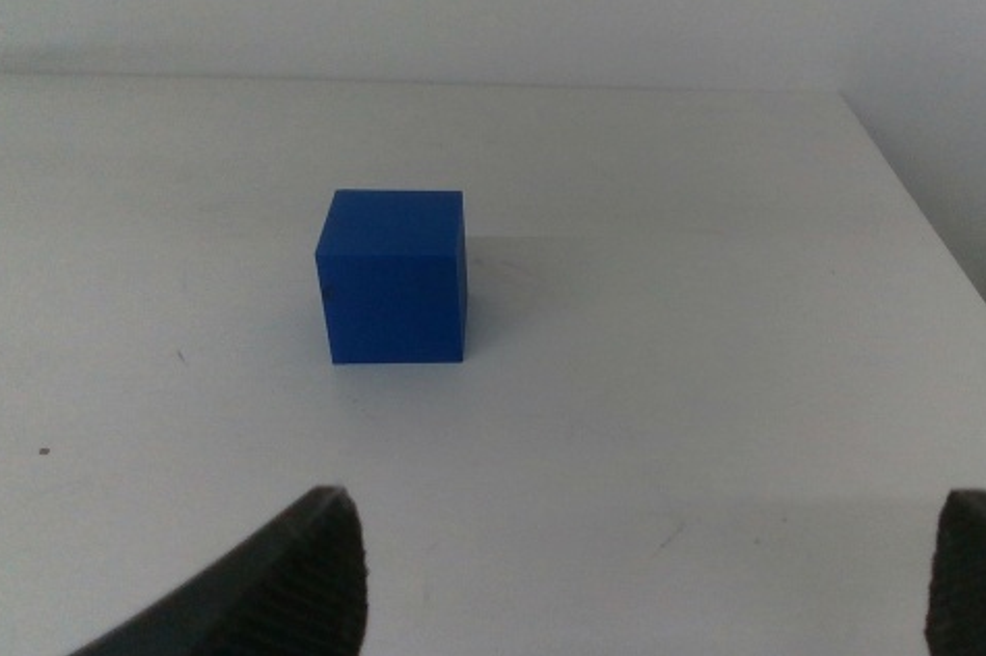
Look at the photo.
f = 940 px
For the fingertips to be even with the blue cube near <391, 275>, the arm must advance 237 millimeters.
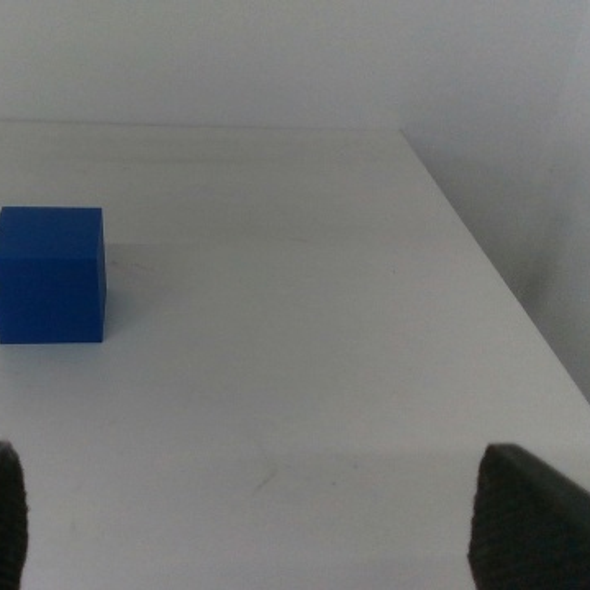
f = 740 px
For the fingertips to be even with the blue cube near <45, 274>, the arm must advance 238 millimeters.
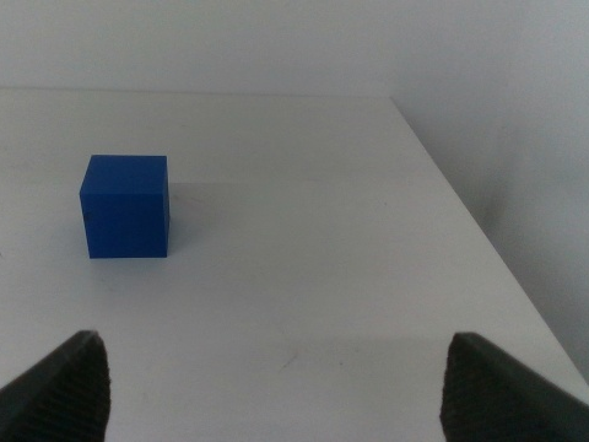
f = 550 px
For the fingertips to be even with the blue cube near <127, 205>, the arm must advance 237 millimeters.
